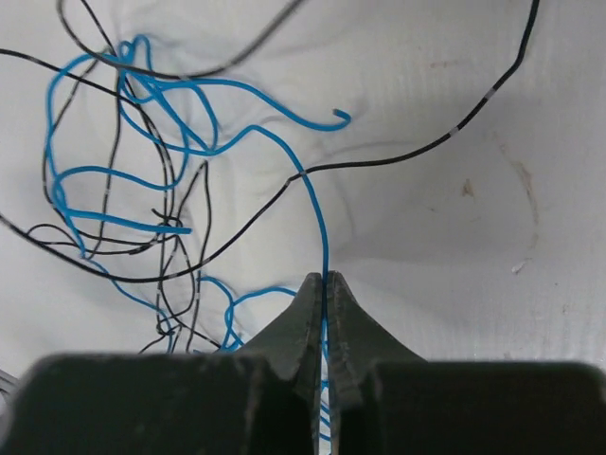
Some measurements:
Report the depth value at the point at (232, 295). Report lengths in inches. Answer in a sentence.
Looking through the camera, the point at (232, 295) is about 7.9 in away.
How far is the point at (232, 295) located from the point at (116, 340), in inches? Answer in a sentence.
From the point at (232, 295) to the point at (116, 340) it is 5.6 in.
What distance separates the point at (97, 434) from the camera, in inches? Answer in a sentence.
Along the camera's viewing axis, the point at (97, 434) is 1.2 in out.
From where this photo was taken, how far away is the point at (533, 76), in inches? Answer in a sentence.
The point at (533, 76) sits 4.0 in from the camera.
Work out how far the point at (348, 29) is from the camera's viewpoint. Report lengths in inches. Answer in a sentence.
Along the camera's viewing axis, the point at (348, 29) is 4.8 in out.
